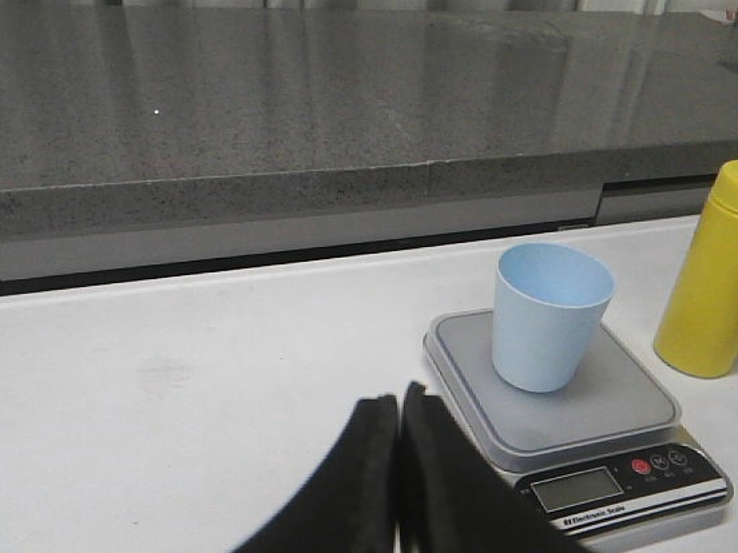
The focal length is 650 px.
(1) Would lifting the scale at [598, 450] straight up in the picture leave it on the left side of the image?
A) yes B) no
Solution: B
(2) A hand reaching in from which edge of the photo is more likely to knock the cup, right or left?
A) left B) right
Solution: B
